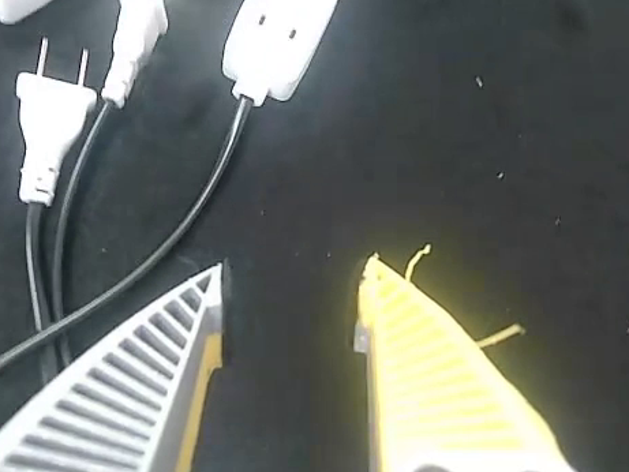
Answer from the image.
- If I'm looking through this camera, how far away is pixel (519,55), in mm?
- 263 millimetres
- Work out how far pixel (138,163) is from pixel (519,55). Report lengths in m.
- 0.166 metres
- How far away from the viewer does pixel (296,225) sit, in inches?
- 8.4 inches
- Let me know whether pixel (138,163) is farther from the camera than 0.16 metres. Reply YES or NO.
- YES
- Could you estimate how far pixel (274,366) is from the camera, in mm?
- 197 millimetres
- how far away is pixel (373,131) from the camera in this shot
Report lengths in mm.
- 234 millimetres
